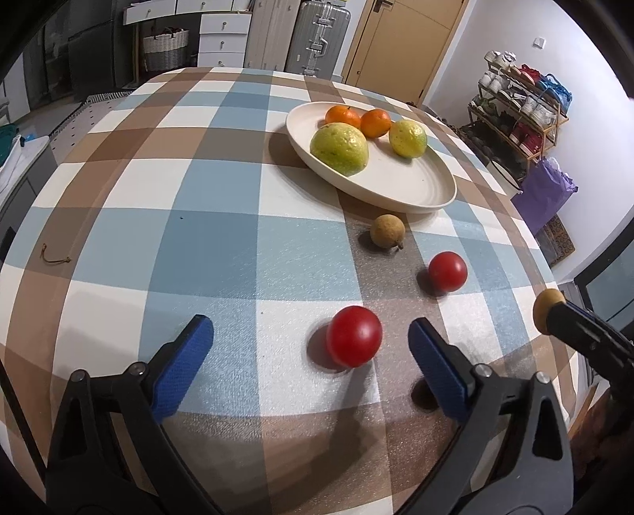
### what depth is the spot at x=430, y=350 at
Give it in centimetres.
It's about 8.6 cm away.

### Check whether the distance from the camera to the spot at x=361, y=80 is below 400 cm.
yes

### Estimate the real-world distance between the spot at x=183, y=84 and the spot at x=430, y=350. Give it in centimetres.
I get 45.9 cm.

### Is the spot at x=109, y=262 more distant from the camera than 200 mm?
no

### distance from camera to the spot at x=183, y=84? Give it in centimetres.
About 29.6 cm from the camera.

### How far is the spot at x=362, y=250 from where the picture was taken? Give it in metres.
Around 0.173 m.

